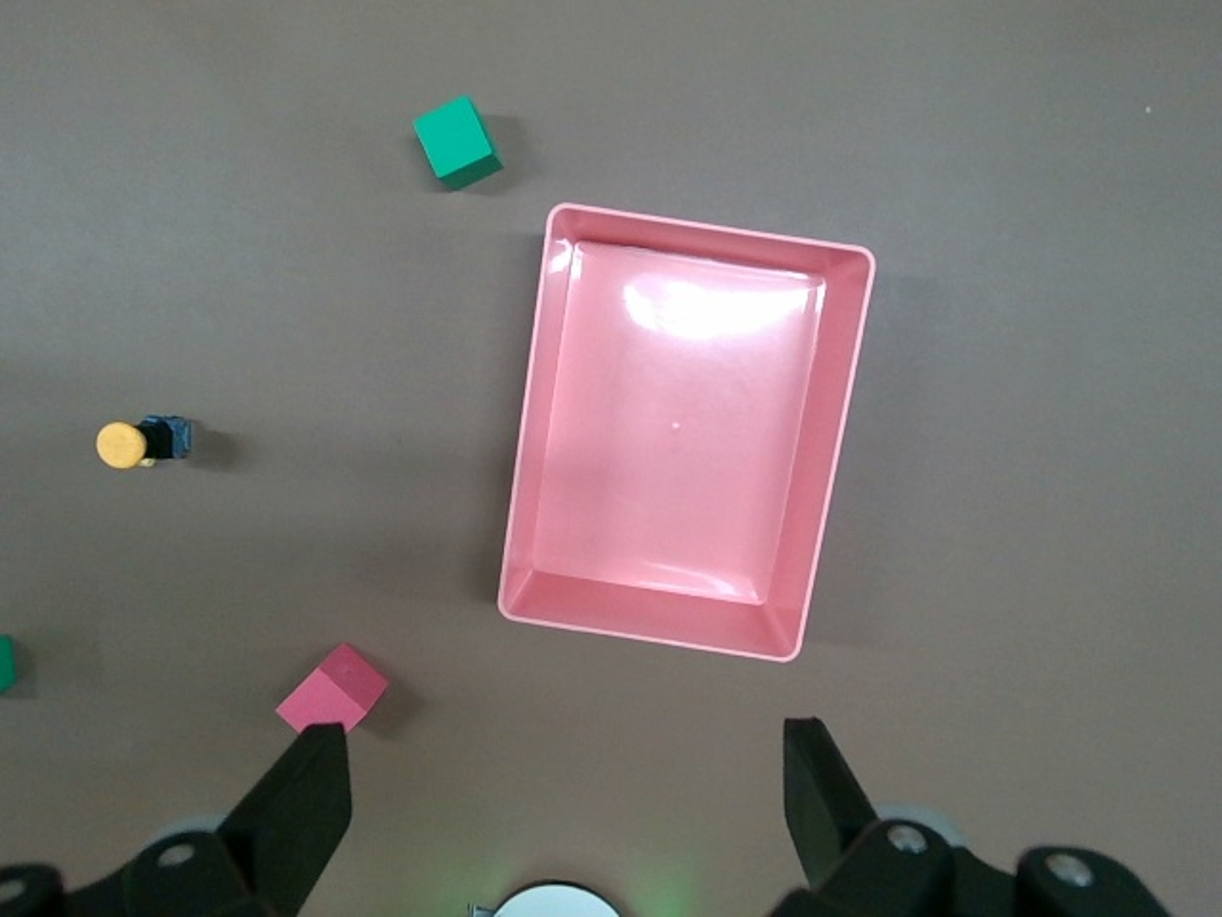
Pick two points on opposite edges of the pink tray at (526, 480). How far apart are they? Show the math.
True span ≈ 32.6 cm
Edge pixels: (650, 641), (713, 225)
Apparent span = √((713 - 650)² + (641 - 225)²) = 421 px
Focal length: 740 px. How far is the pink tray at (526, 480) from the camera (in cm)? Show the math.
Distance = focal length · true span / apparent span = 740 · 32.6 / 421 = 57.3 cm
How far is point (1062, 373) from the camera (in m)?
0.63
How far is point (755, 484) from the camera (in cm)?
65.8
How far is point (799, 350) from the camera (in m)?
0.64
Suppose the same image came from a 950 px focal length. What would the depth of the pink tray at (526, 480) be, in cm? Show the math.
Distance = focal length · true span / apparent span = 950 · 32.6 / 421 = 73.6 cm
